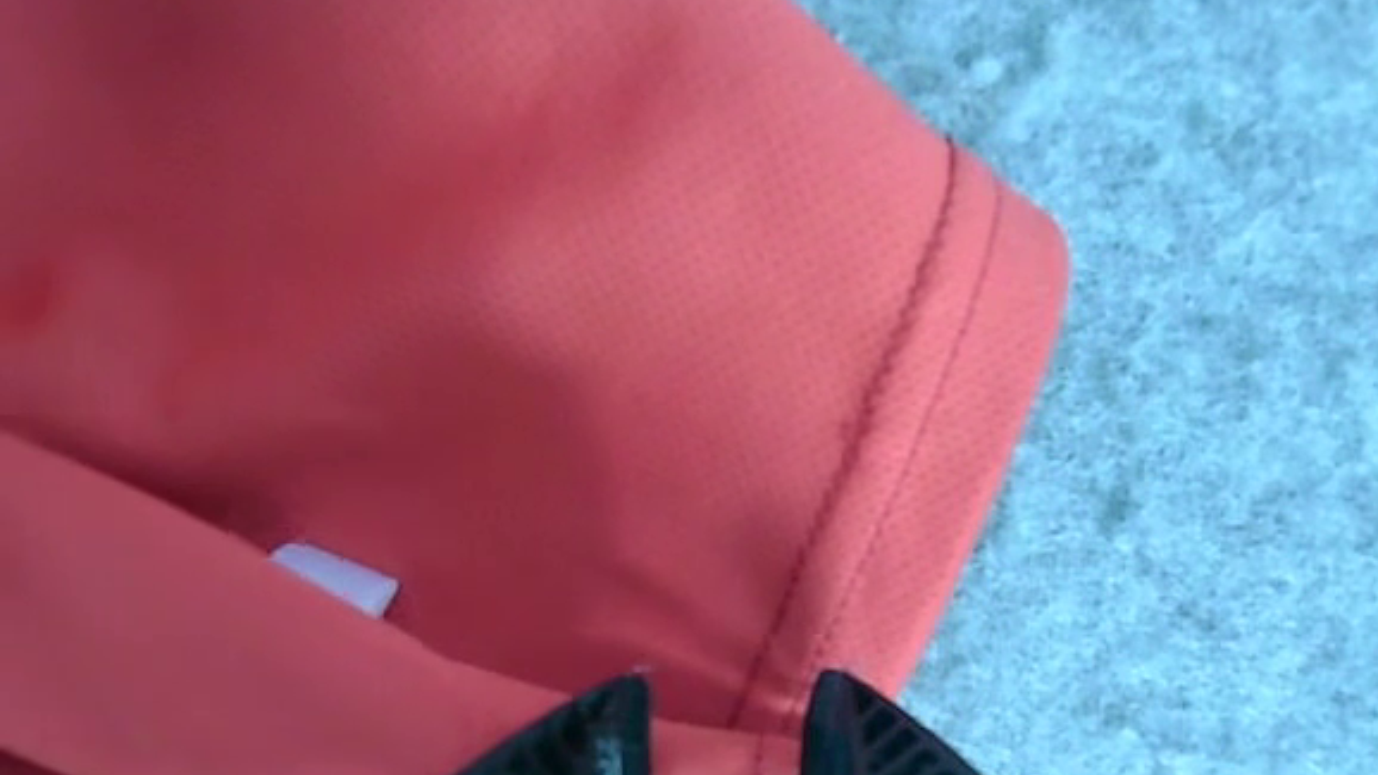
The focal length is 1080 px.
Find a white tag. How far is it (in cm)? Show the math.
Pixel: (337, 580)
Edge pixels: (279, 546), (392, 603)
Size in pixels = √((392 - 279)² + (603 - 546)²) = 127 px
Actual size ≈ 1.7 cm
Depth = focal length · actual size / size in pixels = 1080 · 1.7 / 127 = 14.5 cm
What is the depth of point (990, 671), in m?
0.155
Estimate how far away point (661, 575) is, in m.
0.140
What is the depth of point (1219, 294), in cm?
14.8
